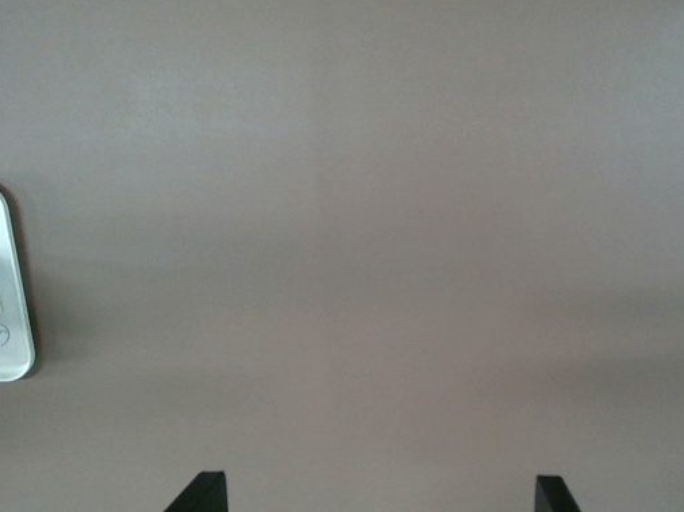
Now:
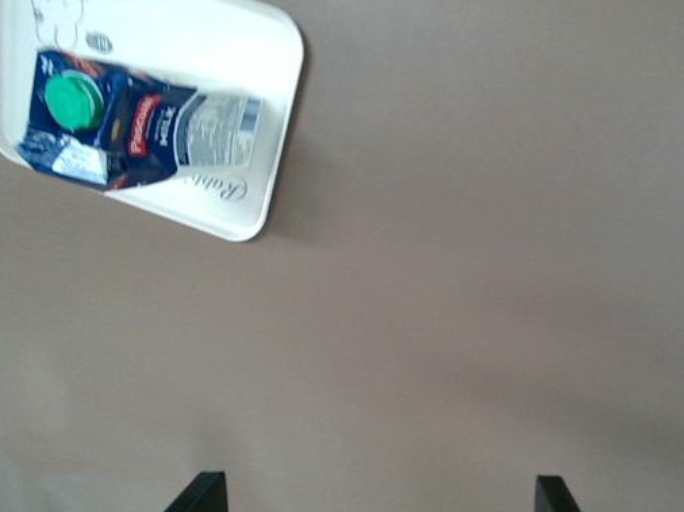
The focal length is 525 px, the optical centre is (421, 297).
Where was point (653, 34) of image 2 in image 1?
[281, 87]
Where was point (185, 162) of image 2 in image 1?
out of view
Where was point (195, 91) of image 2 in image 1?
out of view
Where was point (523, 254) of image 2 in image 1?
[265, 301]
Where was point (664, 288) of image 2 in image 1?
[393, 286]
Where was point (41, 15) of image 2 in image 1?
out of view
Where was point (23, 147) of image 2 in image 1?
out of view
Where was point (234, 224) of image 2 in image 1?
[9, 366]
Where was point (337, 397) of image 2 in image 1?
[168, 487]
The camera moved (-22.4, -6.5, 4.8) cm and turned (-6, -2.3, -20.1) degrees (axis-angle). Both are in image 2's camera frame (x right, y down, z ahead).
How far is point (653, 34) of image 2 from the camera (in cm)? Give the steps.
Match in image 1: (281, 87)
Lens distortion: small
Corrected for the turn = (281, 87) rotated by (6, 2.3, 20.1) degrees = (390, -11)
Parallax in x = 390 − 653 = -263 px
Pixels from centre = 390 − 421 = -31 px
Depth = (focal length × move right − pixels from centre × move ahead) ÷ parallax = (525 × (-22.4) − (-31) × 4.8) ÷ (-263) = (-11760 − (-148.8)) ÷ (-263) = -11611.2 ÷ (-263) = 44.1 cm
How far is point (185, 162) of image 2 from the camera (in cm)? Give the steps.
Match in image 1: out of view, so can't triangulate
Depth ≈ 42.2 cm
